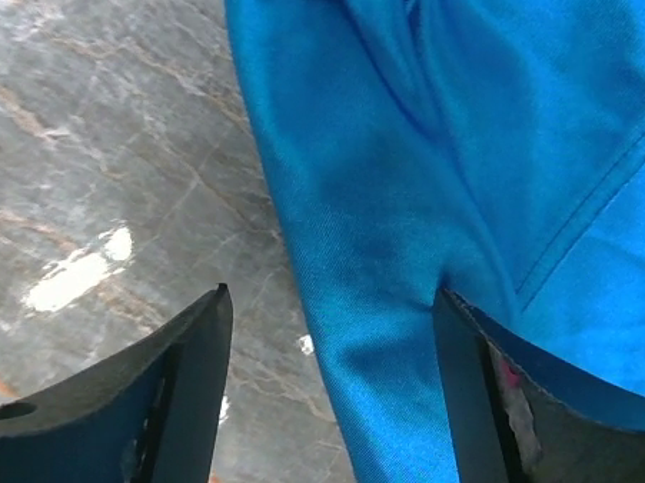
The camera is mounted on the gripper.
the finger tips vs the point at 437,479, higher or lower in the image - higher
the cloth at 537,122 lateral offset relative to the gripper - right 6 cm
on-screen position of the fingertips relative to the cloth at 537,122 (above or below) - below
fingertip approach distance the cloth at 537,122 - 4 cm
